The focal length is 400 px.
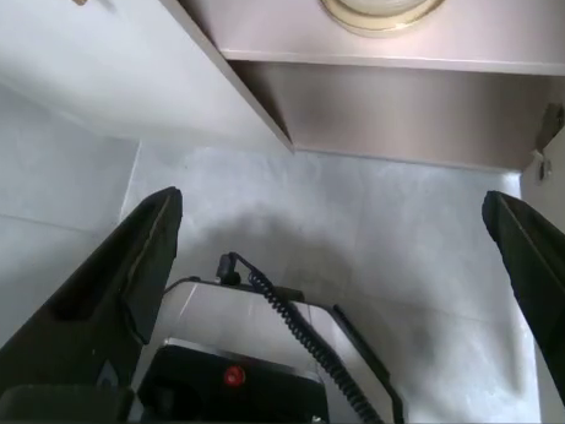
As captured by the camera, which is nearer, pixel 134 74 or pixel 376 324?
pixel 134 74

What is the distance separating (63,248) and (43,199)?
0.117 metres

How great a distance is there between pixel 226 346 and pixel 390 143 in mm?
421

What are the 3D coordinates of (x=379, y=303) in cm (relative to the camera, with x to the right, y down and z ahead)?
(18.6, 17.5, 76.3)

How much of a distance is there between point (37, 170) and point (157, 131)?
228 millimetres

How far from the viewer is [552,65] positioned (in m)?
0.359

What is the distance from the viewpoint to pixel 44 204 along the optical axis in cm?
78.8

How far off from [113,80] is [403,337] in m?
0.638

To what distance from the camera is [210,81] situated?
1.532ft

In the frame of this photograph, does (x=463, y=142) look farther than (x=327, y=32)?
Yes

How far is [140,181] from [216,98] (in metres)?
0.523

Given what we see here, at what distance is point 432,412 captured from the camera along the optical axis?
0.706 metres

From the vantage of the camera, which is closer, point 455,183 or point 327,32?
point 327,32

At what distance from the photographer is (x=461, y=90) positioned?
656mm

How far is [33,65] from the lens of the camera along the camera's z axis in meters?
0.540

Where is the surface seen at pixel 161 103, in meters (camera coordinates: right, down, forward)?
(-0.171, -0.155, 0.583)

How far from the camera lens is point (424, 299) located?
2.413 ft

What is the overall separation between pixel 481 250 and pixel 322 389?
0.389 meters

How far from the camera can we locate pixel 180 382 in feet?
2.021

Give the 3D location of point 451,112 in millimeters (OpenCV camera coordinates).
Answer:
(283, -167, 656)

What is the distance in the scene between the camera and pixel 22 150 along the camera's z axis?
72.5 centimetres
